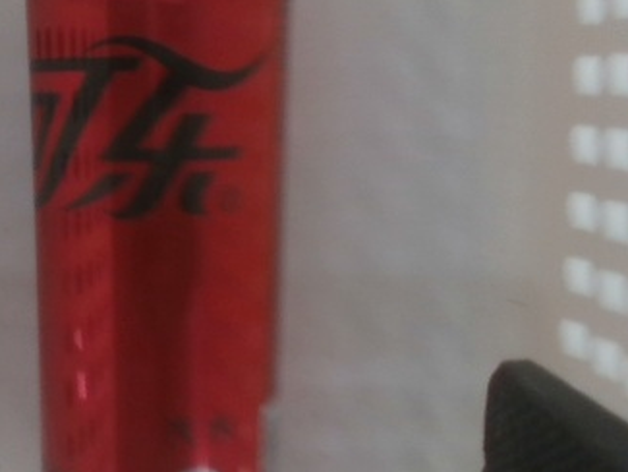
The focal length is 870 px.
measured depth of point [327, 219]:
0.233 m
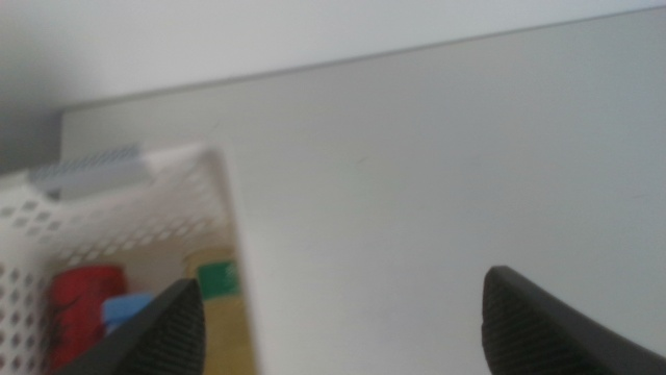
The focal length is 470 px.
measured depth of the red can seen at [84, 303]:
0.374 m
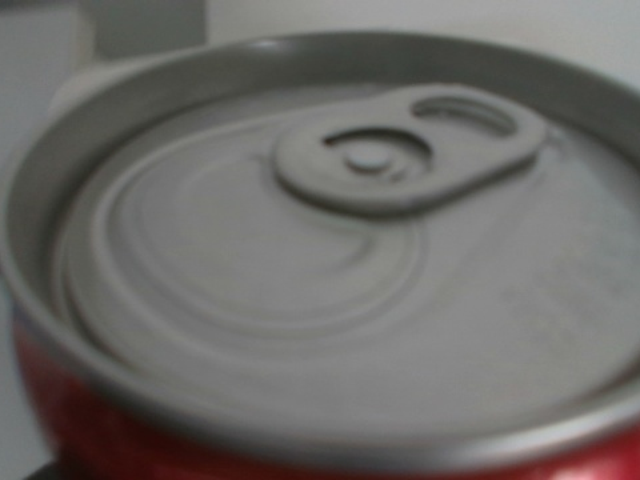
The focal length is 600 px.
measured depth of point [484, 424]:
0.153 m
